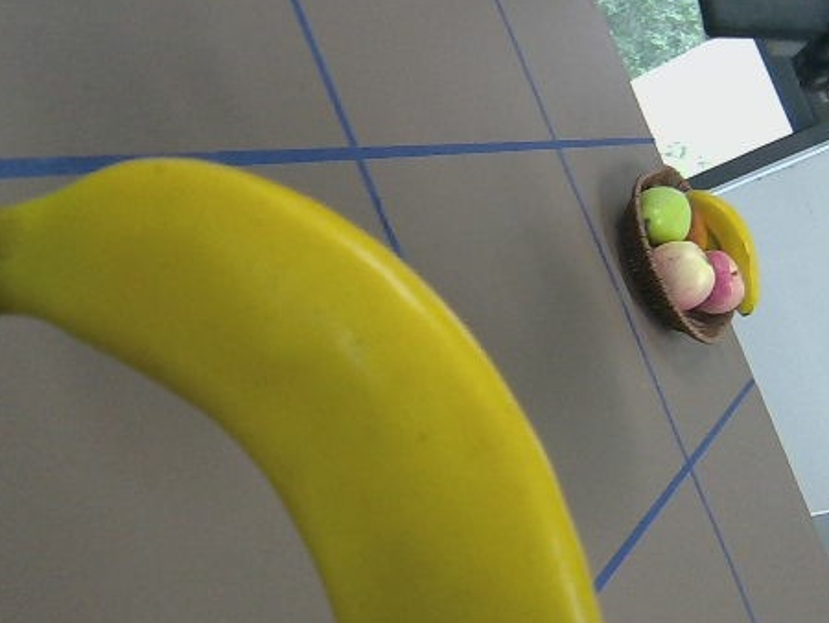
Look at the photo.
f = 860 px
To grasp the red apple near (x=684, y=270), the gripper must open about 6 centimetres.
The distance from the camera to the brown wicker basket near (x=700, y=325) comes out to 110 centimetres.
